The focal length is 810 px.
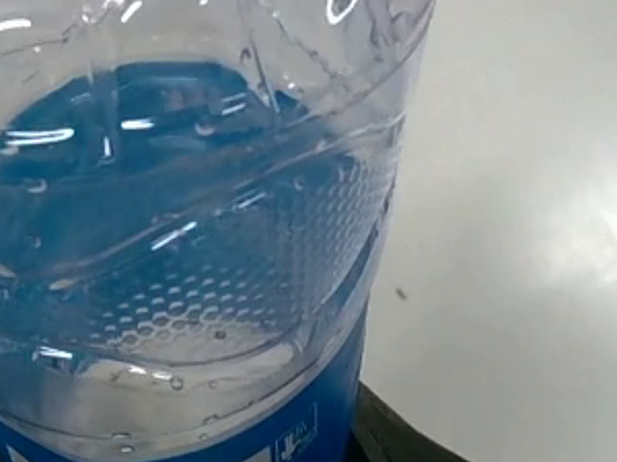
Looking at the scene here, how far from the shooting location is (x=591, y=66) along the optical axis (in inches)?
17.25

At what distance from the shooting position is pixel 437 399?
0.449 m

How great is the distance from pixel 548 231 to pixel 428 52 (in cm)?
11.6

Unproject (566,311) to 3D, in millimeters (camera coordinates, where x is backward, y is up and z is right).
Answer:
(-435, -42, 132)

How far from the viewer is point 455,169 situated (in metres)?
0.453

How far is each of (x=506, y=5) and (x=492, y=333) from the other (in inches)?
6.90

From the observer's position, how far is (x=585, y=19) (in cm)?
44.0

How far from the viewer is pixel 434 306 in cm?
45.2

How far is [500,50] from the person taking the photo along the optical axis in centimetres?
45.0

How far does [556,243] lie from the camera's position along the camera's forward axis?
438mm

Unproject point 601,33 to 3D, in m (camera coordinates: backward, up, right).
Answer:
(-0.438, 0.100, 0.148)

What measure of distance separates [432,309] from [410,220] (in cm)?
5.0

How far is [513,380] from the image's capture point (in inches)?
17.30

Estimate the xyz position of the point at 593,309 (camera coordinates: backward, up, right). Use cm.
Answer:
(-43.1, -4.0, 14.4)

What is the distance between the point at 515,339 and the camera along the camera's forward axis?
1.444ft
